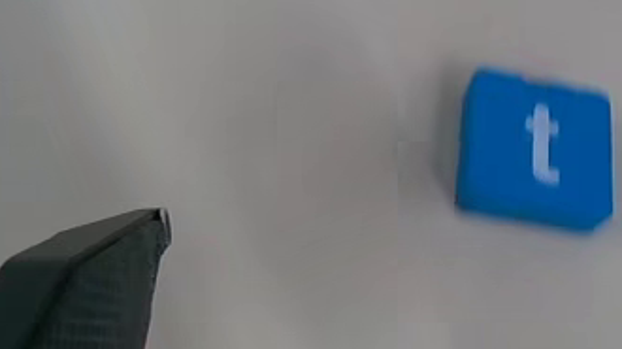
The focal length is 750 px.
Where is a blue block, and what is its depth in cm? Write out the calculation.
Pixel: (534, 134)
Opposite edges: (461, 137), (611, 164)
Apparent size = sqrt((611 - 461)^2 + (164 - 137)^2) = 152 px
Physical size: about 3.5 cm
Distance from the camera = focal length * physical size / apparent size = 750 * 3.5 / 152 = 17.3 cm
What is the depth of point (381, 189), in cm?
16.9
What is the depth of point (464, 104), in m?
0.176
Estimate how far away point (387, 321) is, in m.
0.154
